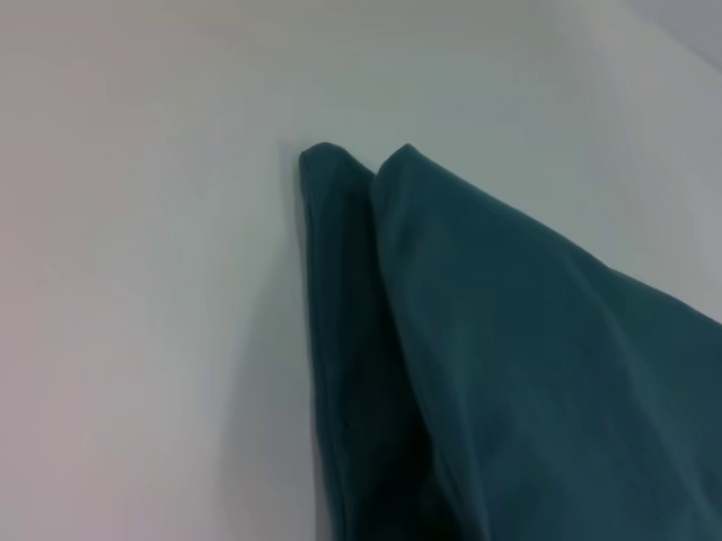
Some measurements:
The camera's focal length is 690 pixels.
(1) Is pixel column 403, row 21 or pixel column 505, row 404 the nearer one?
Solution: Pixel column 505, row 404
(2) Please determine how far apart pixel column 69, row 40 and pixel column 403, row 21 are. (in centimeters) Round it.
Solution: 26 cm
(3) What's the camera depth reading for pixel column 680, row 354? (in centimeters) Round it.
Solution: 40 cm
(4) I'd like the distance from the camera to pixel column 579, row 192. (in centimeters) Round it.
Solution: 47 cm
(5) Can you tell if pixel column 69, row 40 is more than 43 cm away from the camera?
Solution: Nope
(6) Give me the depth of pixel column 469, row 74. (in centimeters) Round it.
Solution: 49 cm
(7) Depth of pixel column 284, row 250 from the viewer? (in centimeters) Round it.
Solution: 27 cm
